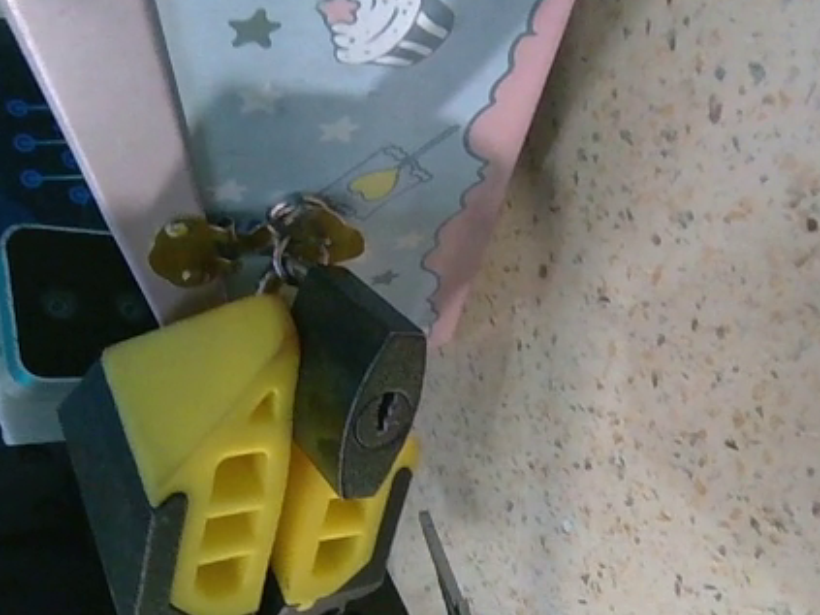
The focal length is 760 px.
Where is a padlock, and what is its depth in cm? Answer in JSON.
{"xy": [361, 352], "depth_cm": 11.9}
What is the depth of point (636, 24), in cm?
13.7
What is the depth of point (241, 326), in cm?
13.2
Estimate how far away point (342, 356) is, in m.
0.122
